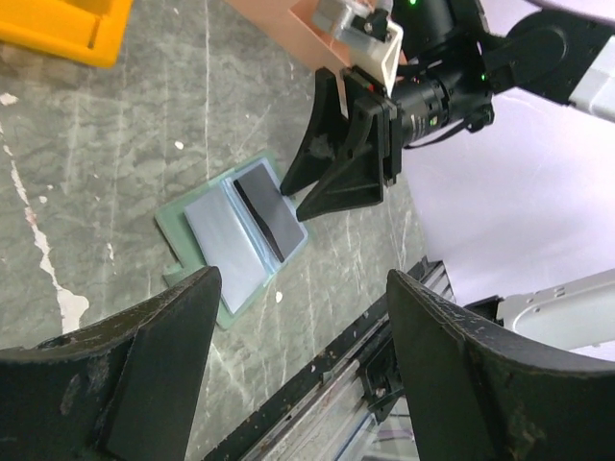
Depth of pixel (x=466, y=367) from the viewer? 78 mm
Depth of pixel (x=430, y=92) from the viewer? 320 mm
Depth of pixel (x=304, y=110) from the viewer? 463 mm
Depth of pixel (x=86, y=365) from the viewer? 63 mm
